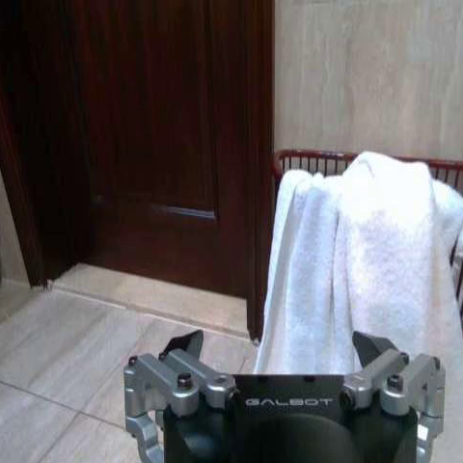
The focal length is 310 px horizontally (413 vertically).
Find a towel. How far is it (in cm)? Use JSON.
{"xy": [363, 238], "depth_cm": 35.2}
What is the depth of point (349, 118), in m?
0.58
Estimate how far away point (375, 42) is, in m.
0.54
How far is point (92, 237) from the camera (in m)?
1.01
